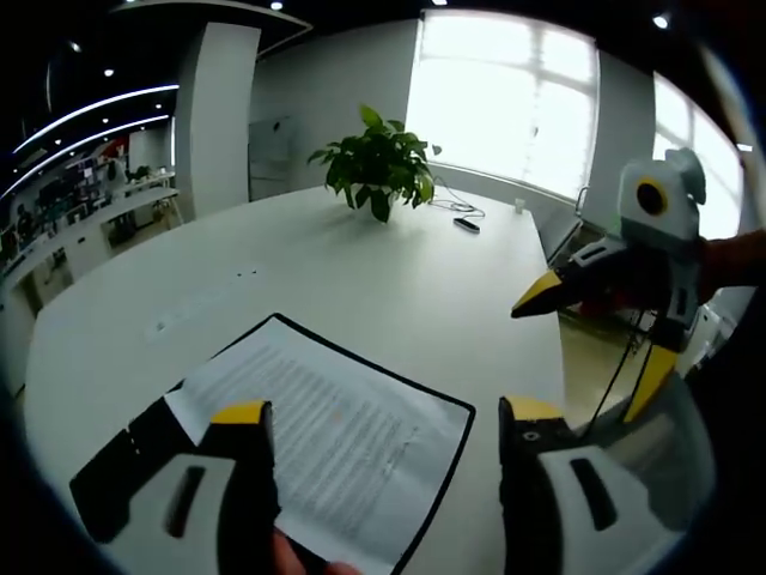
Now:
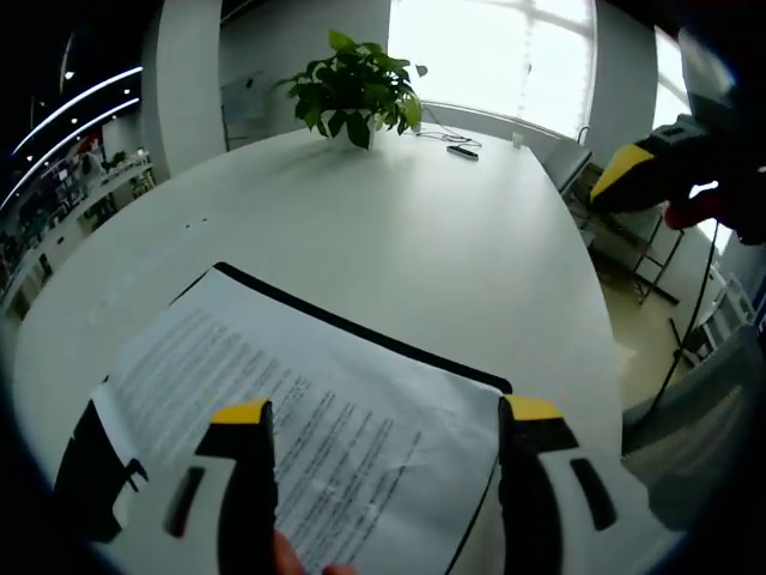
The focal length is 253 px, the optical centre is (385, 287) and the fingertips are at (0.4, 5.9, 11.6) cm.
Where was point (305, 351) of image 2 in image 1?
[349, 378]
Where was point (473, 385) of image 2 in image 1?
[452, 406]
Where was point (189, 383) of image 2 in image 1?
[269, 394]
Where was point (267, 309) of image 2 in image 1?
[319, 350]
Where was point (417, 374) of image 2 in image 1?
[417, 397]
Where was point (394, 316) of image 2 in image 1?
[403, 363]
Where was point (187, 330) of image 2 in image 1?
[264, 359]
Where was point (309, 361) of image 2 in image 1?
[352, 385]
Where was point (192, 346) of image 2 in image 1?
[270, 370]
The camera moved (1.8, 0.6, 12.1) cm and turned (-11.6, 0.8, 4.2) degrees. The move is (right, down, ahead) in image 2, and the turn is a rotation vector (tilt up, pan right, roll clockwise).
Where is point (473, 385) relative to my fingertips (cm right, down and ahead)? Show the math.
Same point in image 1: (452, 406)
Lens distortion: too large to triangulate
Depth ≈ 15.2 cm
Right of the camera ≈ 5.8 cm
Down from the camera ≈ 6.5 cm
Offset = (right, down, depth) − fingertips = (5.8, 6.5, 15.2) − (0.4, 5.9, 11.6) = (5.4, 0.6, 3.6) cm
Would closing now pinch that exact spot? no
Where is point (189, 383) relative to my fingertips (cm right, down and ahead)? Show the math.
Same point in image 1: (269, 394)
Lens distortion: too large to triangulate
Depth ≈ 13.3 cm
Right of the camera ≈ -14.3 cm
Down from the camera ≈ 7.1 cm
Offset = (right, down, depth) − fingertips = (-14.3, 7.1, 13.3) − (0.4, 5.9, 11.6) = (-14.7, 1.2, 1.7) cm
Would closing now pinch that exact spot? no
